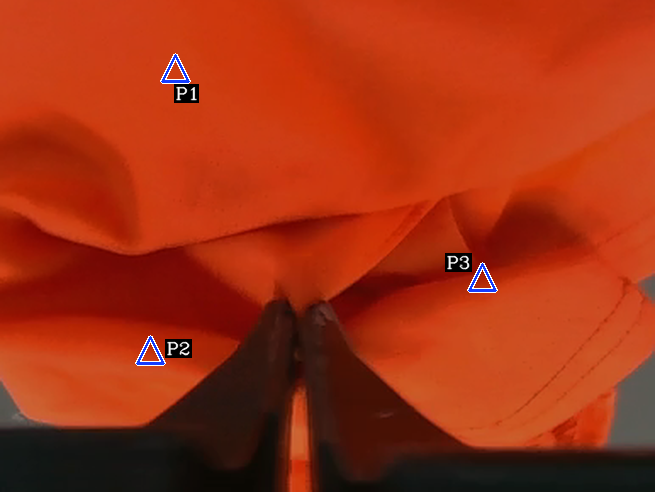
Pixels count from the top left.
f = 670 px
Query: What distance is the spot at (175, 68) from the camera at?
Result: Approx. 13.9 cm
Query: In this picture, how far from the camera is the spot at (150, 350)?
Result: Approx. 16.5 cm
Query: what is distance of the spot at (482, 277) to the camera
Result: Approx. 16.0 cm
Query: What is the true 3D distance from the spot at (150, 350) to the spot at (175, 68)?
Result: Approx. 7.0 cm
